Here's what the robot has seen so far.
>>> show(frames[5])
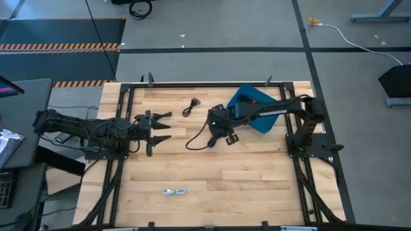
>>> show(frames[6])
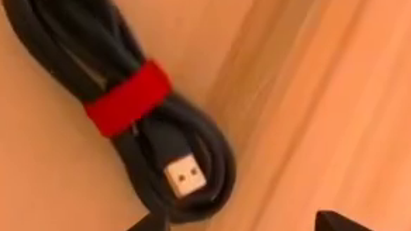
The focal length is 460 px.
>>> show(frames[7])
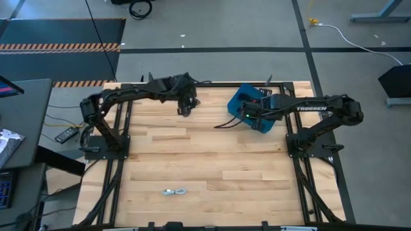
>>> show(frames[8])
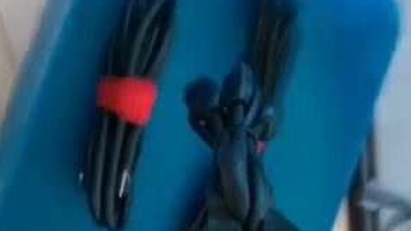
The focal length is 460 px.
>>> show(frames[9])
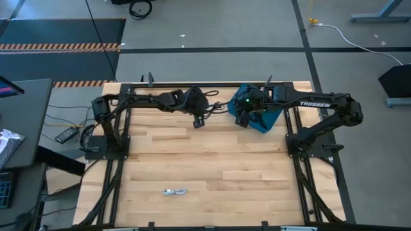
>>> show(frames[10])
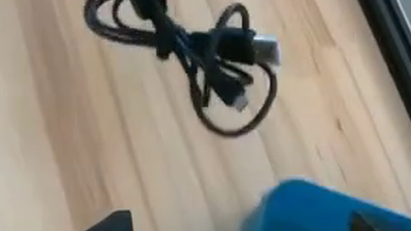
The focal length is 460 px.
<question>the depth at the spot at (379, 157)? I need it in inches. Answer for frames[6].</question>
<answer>I'd estimate 9.1 in.</answer>
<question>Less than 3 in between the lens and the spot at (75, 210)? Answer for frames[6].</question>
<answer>no</answer>
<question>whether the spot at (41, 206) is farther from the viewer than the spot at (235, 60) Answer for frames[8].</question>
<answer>no</answer>
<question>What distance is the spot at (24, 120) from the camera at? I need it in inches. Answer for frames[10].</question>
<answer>The depth is 12.0 in.</answer>
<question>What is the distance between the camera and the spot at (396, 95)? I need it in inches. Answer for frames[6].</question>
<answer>Close to 9.0 in.</answer>
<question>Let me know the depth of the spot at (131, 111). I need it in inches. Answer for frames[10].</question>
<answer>Looks like 12.7 in.</answer>
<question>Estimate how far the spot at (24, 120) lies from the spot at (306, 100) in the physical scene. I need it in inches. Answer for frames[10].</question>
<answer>Roughly 8.1 in.</answer>
